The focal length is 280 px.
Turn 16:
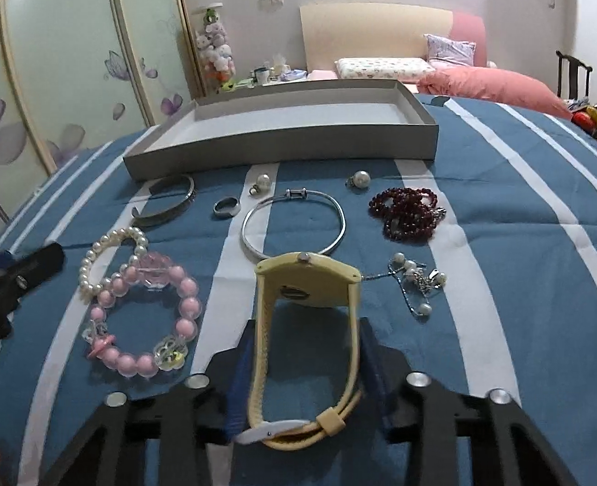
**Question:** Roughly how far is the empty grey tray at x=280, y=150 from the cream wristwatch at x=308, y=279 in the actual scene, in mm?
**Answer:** 161

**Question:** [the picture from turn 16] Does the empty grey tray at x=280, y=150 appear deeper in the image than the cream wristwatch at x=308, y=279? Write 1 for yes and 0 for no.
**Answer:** 1

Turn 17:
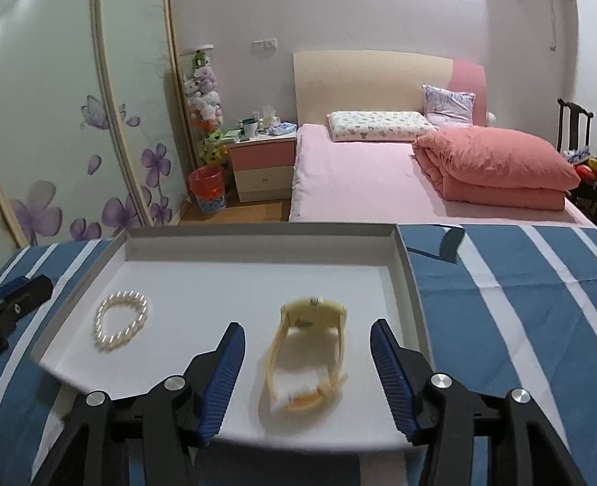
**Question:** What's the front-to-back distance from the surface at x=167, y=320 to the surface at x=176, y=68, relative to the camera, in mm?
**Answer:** 1464

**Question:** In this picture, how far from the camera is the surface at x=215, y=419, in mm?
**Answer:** 71

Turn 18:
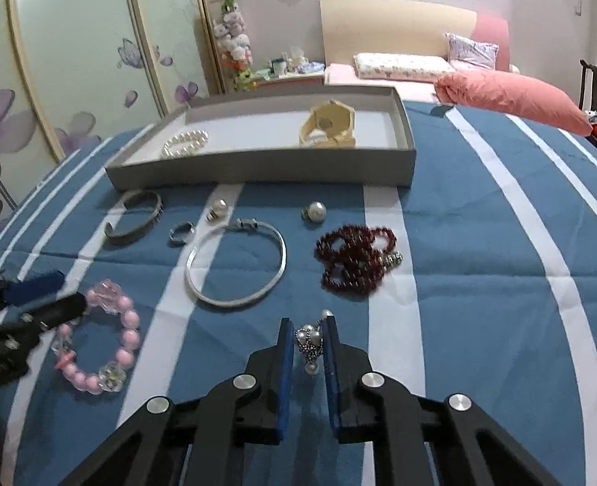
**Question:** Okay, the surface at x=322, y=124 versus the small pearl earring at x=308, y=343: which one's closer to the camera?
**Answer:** small pearl earring at x=308, y=343

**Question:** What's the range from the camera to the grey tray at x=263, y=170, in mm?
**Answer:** 236

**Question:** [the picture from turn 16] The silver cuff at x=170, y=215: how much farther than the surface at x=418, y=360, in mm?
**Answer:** 109

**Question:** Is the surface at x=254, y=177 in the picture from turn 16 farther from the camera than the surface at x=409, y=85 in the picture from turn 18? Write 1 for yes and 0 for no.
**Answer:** 0

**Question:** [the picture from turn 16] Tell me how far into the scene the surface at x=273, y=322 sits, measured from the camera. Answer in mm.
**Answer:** 140

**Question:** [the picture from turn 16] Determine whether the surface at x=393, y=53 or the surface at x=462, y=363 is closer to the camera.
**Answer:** surface at x=462, y=363

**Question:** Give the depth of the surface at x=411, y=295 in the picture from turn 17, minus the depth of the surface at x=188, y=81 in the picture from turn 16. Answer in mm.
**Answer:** -1605

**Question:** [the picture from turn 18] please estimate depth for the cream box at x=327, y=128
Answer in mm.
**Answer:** 286

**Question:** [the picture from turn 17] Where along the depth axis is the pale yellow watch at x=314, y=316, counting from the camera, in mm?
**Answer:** 195

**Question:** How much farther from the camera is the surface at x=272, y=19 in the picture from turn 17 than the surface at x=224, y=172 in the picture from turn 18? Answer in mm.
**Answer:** 1321

